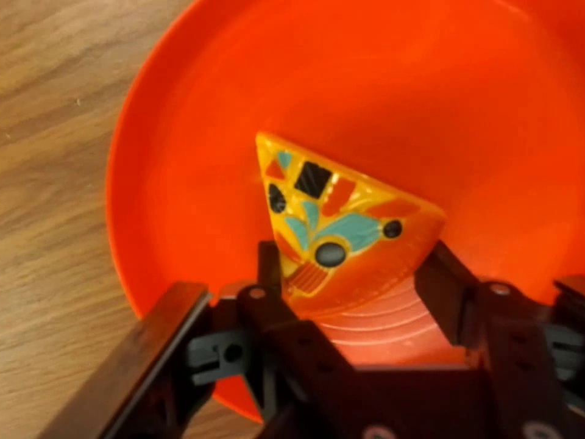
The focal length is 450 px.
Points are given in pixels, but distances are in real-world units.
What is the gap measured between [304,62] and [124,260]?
9.9cm

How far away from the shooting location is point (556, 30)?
0.501 ft

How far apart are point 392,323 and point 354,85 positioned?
0.098 metres

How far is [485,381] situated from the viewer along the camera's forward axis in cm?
8.9

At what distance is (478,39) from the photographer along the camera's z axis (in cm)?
15.8

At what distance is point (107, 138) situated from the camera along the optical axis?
0.180 metres

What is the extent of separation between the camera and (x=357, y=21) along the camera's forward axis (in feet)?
0.510

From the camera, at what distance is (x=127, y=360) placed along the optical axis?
0.309 ft

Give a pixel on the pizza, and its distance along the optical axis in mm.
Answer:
[350,229], 153 mm

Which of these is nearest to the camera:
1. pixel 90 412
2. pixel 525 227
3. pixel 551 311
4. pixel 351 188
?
pixel 90 412

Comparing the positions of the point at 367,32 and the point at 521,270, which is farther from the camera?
the point at 521,270

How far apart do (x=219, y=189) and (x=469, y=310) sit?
0.100 metres

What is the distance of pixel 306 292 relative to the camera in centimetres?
16.0

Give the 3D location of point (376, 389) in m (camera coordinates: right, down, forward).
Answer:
(0.016, 0.033, 0.088)

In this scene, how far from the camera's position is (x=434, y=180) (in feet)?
0.578

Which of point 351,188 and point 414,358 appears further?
point 414,358

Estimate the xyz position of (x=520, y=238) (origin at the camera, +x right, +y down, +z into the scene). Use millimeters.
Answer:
(91, 7, 182)
